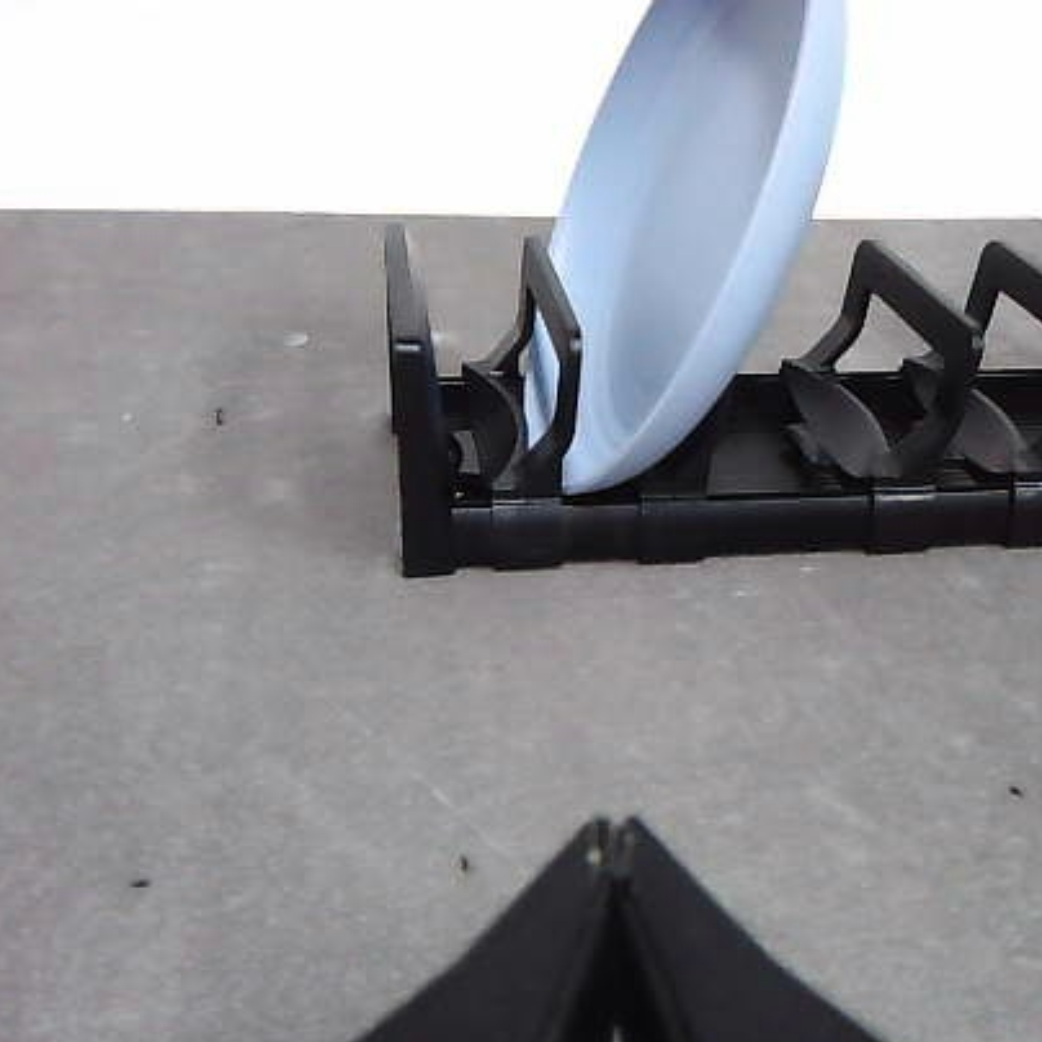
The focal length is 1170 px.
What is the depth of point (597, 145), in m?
0.461
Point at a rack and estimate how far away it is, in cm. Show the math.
Pixel: (940, 450)
Edge pixels: (896, 259), (909, 550)
Apparent span = √((909 - 896)² + (550 - 259)²) = 291 px
True span ≈ 11.1 cm
Distance from the camera = focal length × true span / apparent span = 1170 × 11.1 / 291 = 44.6 cm
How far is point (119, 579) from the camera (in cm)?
36.5
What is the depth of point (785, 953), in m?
0.265
